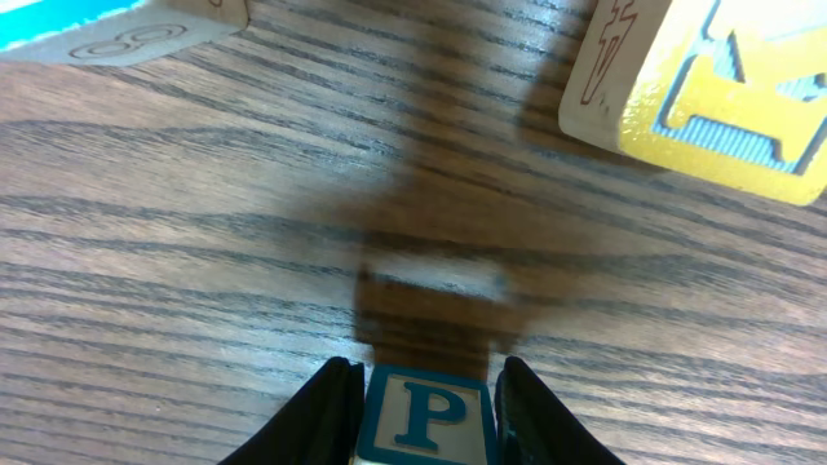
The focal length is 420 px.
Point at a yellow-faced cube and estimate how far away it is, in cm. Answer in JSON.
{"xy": [695, 94], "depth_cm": 5.5}
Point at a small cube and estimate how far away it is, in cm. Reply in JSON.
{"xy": [116, 32], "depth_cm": 6.3}
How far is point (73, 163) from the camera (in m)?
0.095
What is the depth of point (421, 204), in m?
0.093
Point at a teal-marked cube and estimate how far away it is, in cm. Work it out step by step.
Position in the image: (429, 417)
Edge pixels: (365, 414), (492, 418)
Size in pixels = √((492 - 365)² + (418 - 414)²) = 127 px
Actual size ≈ 2.7 cm
Distance from the camera = focal length × actual size / size in pixels = 420 × 2.7 / 127 = 8.9 cm
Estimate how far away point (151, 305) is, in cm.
10.6
